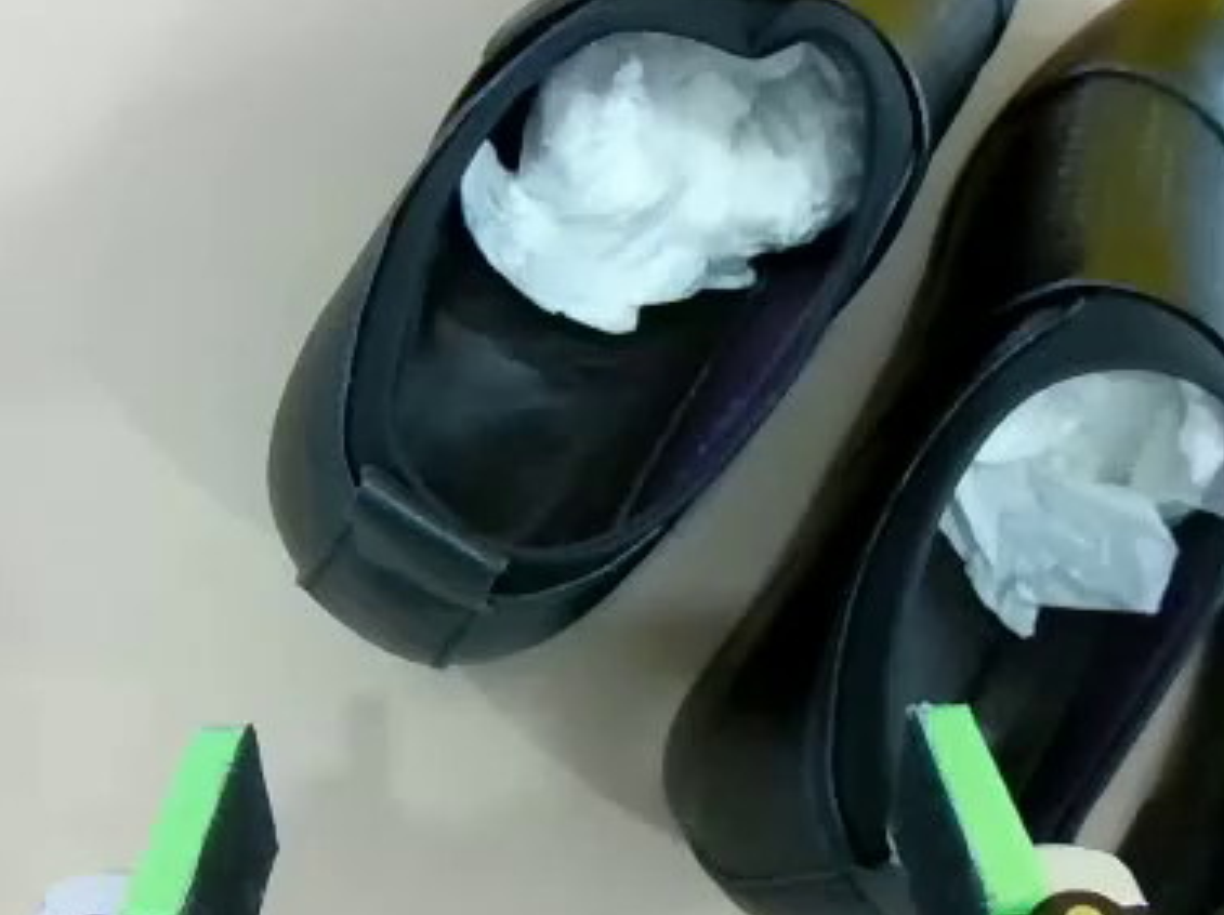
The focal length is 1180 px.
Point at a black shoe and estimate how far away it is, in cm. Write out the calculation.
Location: (482, 455)
Edges: (476, 76), (833, 314)
Size in pixels = sqrt((833 - 476)**2 + (314 - 76)**2) = 429 px
True size ~ 7.2 cm
Depth = focal length * true size / size in pixels = 1180 * 7.2 / 429 = 19.8 cm
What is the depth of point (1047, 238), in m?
0.221
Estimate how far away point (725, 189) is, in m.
0.223
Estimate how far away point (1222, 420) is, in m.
0.193
